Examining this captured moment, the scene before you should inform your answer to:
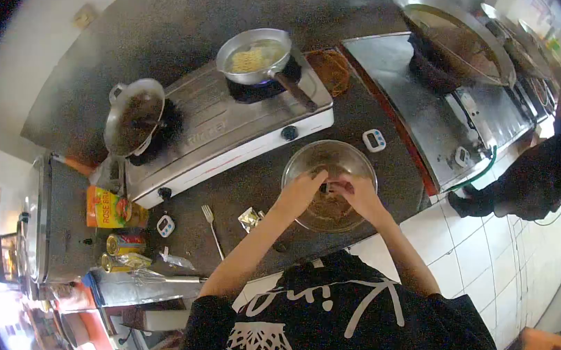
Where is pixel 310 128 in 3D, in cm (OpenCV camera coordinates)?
(8.3, -12.9, 57.3)

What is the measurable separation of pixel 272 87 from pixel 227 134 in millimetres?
187

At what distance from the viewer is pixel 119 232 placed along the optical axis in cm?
54.5

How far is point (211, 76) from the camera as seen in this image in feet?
2.032

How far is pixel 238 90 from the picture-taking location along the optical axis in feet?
1.944

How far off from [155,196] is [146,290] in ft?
1.259

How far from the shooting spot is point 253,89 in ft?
1.918

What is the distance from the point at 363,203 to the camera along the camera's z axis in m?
0.422

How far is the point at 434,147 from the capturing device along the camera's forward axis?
557mm

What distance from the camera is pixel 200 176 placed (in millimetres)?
591

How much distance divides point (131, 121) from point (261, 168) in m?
0.468

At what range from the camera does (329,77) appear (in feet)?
2.148

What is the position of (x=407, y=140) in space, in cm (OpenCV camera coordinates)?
(39.9, -11.7, 58.2)

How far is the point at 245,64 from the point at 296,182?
0.361 meters

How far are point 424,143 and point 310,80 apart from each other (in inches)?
16.25

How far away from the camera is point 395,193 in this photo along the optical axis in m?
0.551

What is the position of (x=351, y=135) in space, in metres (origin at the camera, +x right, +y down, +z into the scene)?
(0.211, -0.120, 0.602)

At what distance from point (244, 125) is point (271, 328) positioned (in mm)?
497
